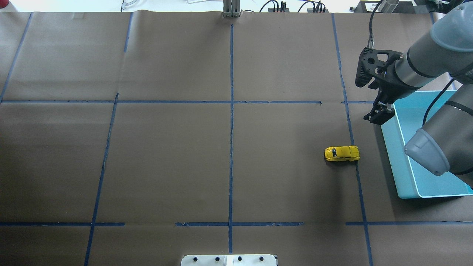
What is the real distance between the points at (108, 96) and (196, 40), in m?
0.378
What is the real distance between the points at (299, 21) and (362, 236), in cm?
80.1
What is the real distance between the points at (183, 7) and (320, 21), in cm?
61.9
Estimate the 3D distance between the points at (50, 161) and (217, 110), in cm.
55.5
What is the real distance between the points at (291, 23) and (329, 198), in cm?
67.7
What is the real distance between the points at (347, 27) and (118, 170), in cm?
98.8
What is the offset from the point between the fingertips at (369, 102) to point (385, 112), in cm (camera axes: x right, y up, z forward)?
-2.3, -3.5, -11.2
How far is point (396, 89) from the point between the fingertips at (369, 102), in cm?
15.4
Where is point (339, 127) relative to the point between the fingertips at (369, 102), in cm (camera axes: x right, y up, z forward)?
-0.7, -6.1, 18.6
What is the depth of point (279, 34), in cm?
101.1
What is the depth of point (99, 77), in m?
0.929
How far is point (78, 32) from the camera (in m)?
0.996
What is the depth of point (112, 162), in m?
0.820
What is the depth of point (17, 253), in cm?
71.8
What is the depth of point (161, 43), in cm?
98.1
